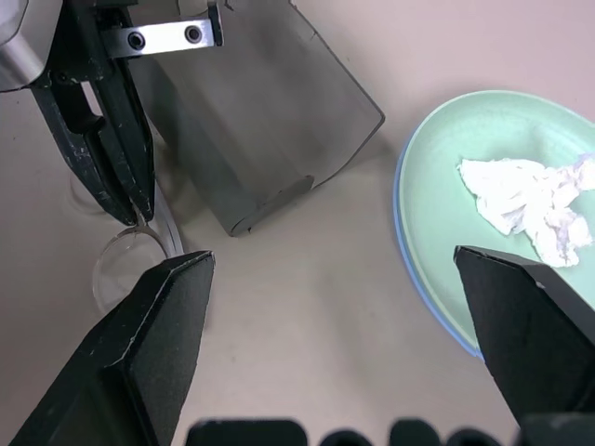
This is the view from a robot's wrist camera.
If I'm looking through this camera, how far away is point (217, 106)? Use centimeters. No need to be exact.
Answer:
The camera is 21 cm from point (217, 106).
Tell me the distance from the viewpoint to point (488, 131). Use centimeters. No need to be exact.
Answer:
Around 24 cm.
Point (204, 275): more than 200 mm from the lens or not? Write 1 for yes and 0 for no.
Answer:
0
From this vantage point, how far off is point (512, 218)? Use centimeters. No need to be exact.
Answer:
22 cm from the camera.
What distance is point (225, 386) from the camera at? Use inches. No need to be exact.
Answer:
Maybe 7 in.
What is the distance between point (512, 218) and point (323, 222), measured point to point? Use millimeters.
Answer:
Around 118 mm, point to point.
